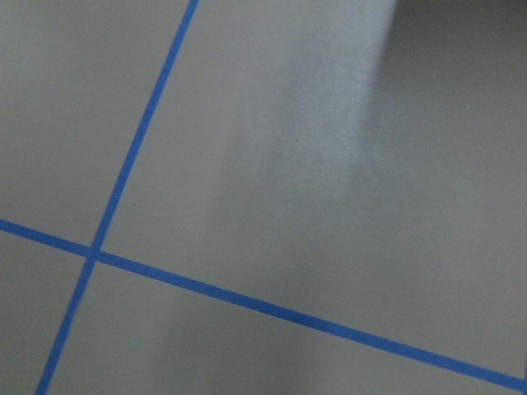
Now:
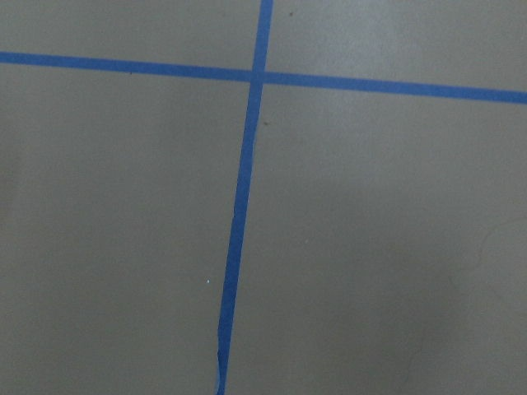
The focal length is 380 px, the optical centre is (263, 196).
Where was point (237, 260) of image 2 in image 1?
out of view
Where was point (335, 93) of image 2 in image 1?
[149, 282]
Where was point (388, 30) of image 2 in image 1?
[206, 235]
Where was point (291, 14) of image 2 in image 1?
[134, 205]
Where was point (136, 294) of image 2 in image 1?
out of view
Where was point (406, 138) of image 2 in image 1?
[194, 334]
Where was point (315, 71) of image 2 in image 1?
[139, 259]
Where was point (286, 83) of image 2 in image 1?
[114, 265]
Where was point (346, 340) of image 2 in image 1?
out of view
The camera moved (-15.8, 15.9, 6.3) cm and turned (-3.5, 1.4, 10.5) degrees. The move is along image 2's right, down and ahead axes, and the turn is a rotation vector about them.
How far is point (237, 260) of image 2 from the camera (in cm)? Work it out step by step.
In image 1: out of view, so can't triangulate
Depth ≈ 28.3 cm
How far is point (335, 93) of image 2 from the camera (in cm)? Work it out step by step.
In image 1: (149, 282)
Lens distortion: small
Without the rotation = (149, 282) rotated by (3.5, -1.4, -10.5) degrees = (156, 278)
Shift in y = 278 - 93 = 185 px
Pixels from centre = 278 - 196 = 82 px
Depth = (focal length * move down - pixels from centre * move ahead) / shift = (380 * 15.9 - 82 * 6.3) / 185 = (6042 - 516.6) / 185 = 5525.4 / 185 = 29.9 cm
